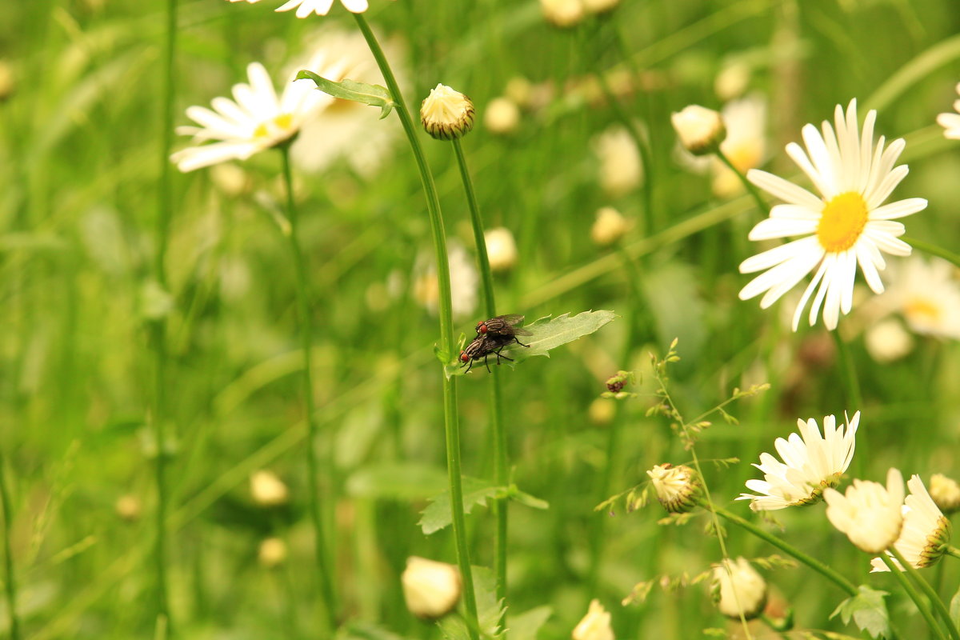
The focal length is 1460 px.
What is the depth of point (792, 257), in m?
0.284
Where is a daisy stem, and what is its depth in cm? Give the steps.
Location: (494, 395)
Opposite edges: (456, 138), (502, 626)
Size in the image = √((502 - 456)² + (626 - 138)²) = 490 px
Real size ≈ 9.3 cm
Distance from the camera = focal length · real size / size in the image = 1460 · 9.3 / 490 = 27.7 cm
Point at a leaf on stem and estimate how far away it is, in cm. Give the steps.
Location: (354, 91)
Opposite edges: (297, 74), (394, 104)
Size in the image = √((394 - 297)² + (104 - 74)²) = 102 px
Real size ≈ 1.7 cm
Distance from the camera = focal length · real size / size in the image = 1460 · 1.7 / 102 = 24.3 cm
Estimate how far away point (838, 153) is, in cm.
28.0
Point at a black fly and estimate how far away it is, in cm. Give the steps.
Location: (503, 328)
Opposite edges: (476, 326), (532, 334)
Size in the image = √((532 - 476)² + (334 - 326)²) = 57 px
Real size ≈ 1.1 cm
Distance from the camera = focal length · real size / size in the image = 1460 · 1.1 / 57 = 28.2 cm
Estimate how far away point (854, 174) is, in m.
0.279
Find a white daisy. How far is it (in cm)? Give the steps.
Location: (830, 217)
Opposite edges: (794, 328), (874, 111)
Size in the image = √((874 - 794)² + (328 - 111)²) = 231 px
Real size ≈ 4.4 cm
Distance from the camera = focal length · real size / size in the image = 1460 · 4.4 / 231 = 27.8 cm
